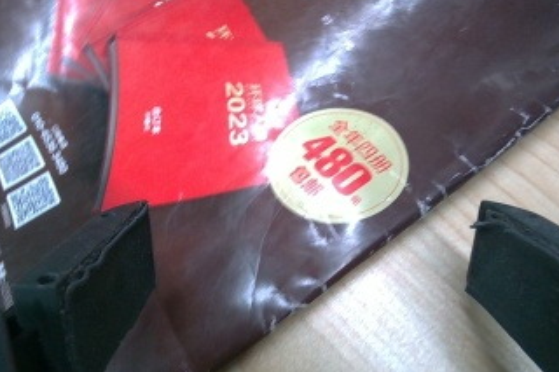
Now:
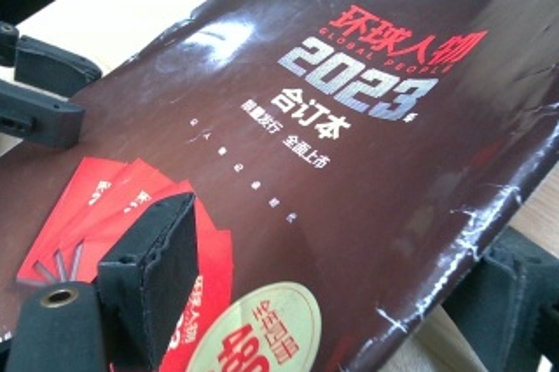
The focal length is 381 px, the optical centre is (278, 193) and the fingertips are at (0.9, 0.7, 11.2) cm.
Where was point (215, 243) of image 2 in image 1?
[267, 53]
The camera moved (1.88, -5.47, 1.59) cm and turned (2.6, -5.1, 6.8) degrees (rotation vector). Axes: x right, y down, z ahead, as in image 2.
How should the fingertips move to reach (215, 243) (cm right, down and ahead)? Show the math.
Same point in image 1: (267, 53)
Lens distortion: small
With the camera's turn undone = (267, 53) rotated by (-2.6, 5.1, -6.8) degrees = (286, 73)
Parallax in y = 73 - 243 = -170 px
Pixels from centre = 73 - 193 = -120 px
Depth = (focal length * move down - pixels from centre * move ahead) / parallax = (381 * (-5.47) - (-120) * 1.59) / (-170) = (-2084.07 - (-190.8)) / (-170) = -1893.27 / (-170) = 11.1 cm
Right of the camera = (x - centre x) * depth / focal length = (215 - 278) * 11.1 / 381 = -1.8 cm
Down from the camera = (y - centre y) * depth / focal length = (243 - 193) * 11.1 / 381 = 1.5 cm
Offset = (right, down, depth) - fingertips = (-1.8, 1.5, 11.1) - (0.9, 0.7, 11.2) = (-2.7, 0.8, -0.1) cm
Between the fingers? maybe
